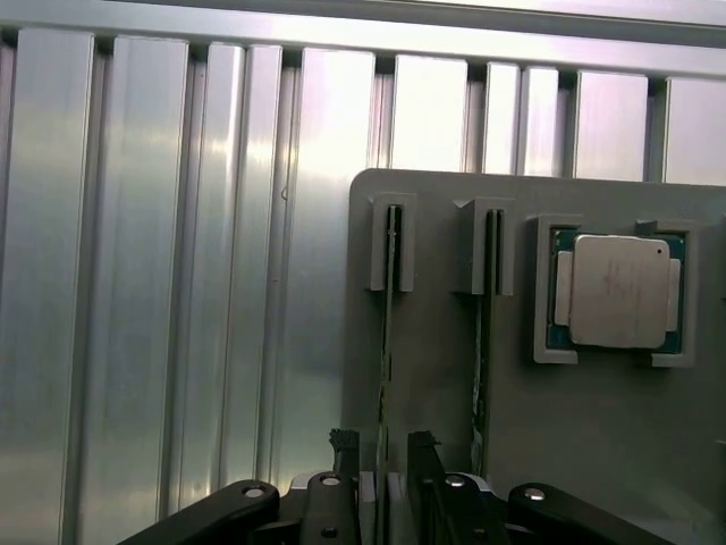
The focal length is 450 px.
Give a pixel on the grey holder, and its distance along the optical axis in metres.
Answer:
(438, 370), 0.181 metres

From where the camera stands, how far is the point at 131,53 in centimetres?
18.7

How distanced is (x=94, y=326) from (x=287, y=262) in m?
0.086

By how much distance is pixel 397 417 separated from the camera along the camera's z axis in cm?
18.0

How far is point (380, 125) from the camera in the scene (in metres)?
0.192

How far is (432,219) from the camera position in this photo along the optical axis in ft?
0.602

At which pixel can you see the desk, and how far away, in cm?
[170, 283], 18.7 cm

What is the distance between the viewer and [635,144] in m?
0.192

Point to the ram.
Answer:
[388,341]

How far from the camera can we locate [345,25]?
0.191 m

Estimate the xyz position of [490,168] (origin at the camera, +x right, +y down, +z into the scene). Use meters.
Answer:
(0.055, -0.047, 0.191)

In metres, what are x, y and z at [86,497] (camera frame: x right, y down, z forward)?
(-0.116, 0.093, 0.186)

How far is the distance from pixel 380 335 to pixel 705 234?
143 mm

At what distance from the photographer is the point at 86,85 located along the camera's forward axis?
7.33 inches

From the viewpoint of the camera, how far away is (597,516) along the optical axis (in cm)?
9.0

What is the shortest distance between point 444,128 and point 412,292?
72 millimetres

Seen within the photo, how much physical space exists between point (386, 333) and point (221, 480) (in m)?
0.098
